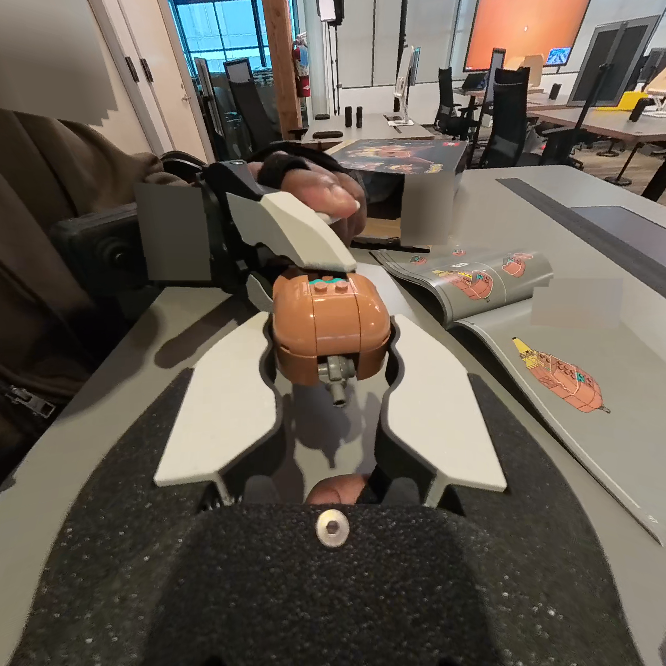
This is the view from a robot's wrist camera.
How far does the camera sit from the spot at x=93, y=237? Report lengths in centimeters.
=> Around 15.4 centimeters.
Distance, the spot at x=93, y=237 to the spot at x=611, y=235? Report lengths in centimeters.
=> Somewhere around 59.1 centimeters.
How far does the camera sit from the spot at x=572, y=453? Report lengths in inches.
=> The depth is 7.2 inches.
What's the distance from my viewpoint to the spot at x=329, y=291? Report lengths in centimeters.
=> Somewhere near 10.6 centimeters.
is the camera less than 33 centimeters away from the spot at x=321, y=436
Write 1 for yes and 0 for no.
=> 1
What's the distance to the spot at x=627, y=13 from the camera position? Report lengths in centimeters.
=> Approximately 411.1 centimeters.
